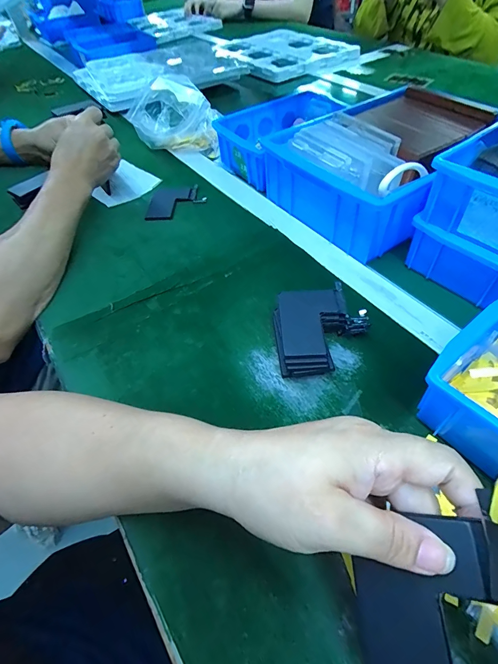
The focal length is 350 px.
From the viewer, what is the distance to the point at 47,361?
37.1cm

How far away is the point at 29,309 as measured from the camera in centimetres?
36.0

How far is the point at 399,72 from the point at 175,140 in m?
0.625

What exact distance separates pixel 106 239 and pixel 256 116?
12.92 inches

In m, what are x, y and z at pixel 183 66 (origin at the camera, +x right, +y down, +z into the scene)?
(-0.167, -0.674, 0.878)

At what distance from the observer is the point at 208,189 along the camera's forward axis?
0.531 m

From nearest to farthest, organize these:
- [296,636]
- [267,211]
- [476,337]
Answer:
[296,636], [476,337], [267,211]

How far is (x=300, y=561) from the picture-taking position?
8.72 inches

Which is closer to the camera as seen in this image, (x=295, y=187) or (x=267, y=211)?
(x=295, y=187)

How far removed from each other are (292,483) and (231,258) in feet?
1.040

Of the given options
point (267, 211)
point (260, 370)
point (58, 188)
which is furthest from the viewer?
point (267, 211)

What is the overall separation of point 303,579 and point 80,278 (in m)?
0.371

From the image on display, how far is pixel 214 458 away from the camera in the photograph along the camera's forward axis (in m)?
0.168

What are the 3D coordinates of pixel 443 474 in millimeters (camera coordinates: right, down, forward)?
(85, 62, 150)

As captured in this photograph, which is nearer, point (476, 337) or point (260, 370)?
point (476, 337)

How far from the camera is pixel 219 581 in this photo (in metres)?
0.220

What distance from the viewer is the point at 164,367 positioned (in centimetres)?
32.4

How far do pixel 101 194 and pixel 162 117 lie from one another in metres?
0.244

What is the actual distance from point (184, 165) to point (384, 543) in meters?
0.609

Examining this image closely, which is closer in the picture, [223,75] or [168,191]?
[168,191]

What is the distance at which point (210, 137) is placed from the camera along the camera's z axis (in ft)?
1.988

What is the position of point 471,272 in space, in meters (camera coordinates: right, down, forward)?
(0.218, -0.059, 0.339)

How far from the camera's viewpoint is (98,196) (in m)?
0.502
